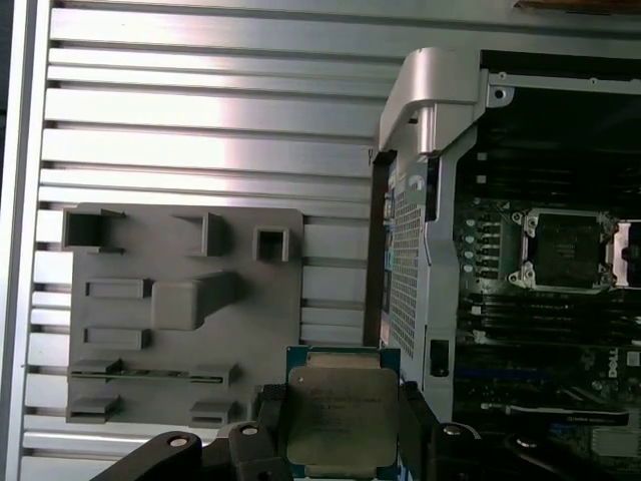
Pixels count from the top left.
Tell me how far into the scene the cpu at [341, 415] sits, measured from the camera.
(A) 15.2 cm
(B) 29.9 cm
(A) 15.2 cm
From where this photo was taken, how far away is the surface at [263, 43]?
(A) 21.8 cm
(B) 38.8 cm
(B) 38.8 cm
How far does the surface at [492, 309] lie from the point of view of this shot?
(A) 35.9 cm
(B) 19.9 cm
(A) 35.9 cm
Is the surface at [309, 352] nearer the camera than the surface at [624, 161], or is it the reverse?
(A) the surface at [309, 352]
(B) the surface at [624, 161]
(A) the surface at [309, 352]
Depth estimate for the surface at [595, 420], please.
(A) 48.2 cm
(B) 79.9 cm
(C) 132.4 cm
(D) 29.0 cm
(D) 29.0 cm
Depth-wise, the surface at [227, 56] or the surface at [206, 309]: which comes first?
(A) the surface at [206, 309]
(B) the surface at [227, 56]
(A) the surface at [206, 309]
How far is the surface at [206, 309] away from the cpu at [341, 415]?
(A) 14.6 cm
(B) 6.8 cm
(A) 14.6 cm
